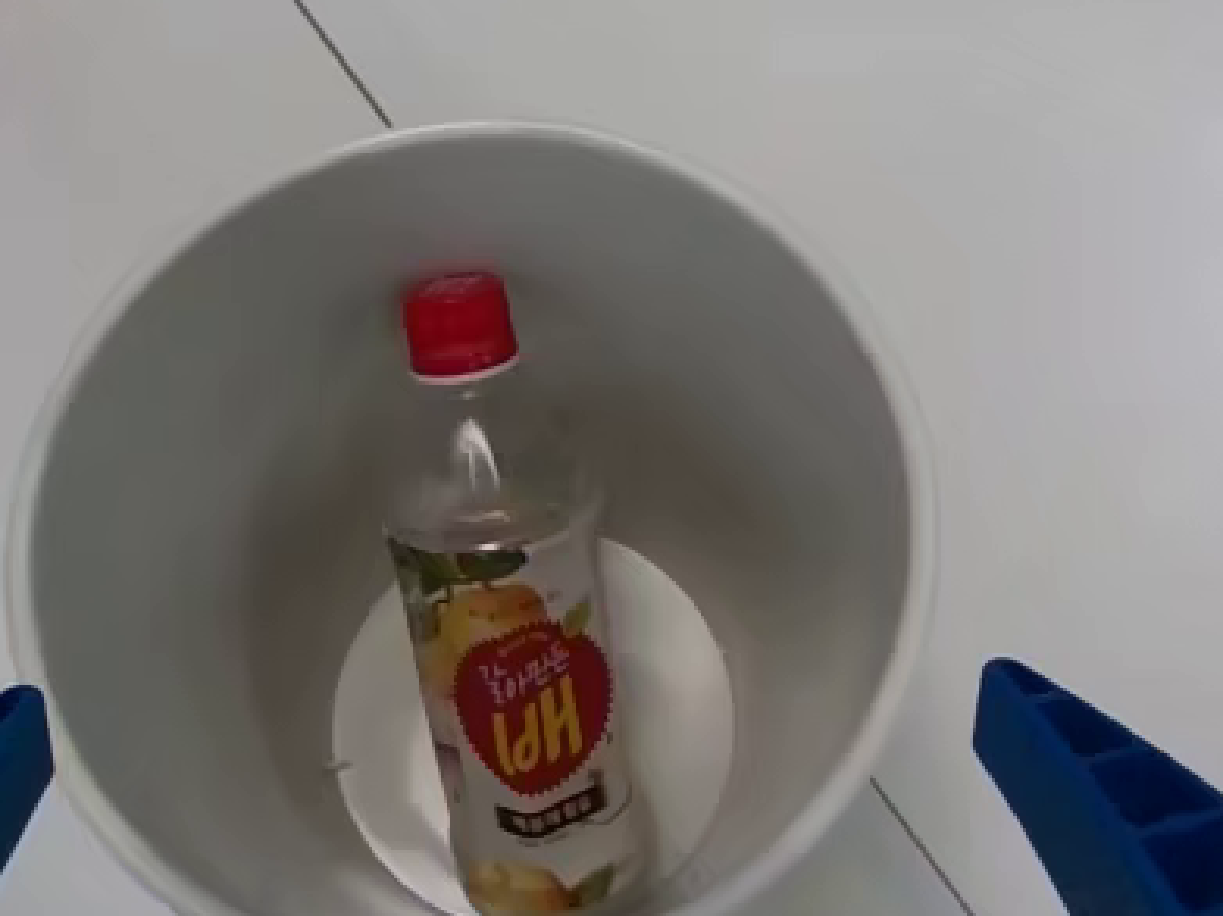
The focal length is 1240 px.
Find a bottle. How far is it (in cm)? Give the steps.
Position in the image: (489, 529)
Opposite edges: (442, 276), (576, 912)
Size in the image = √((576 - 442)² + (912 - 276)²) = 650 px
Actual size ≈ 19.7 cm
Distance from the camera = focal length × actual size / size in the image = 1240 × 19.7 / 650 = 37.6 cm
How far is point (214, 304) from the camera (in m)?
0.332
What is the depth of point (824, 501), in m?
0.336
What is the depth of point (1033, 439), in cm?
50.7
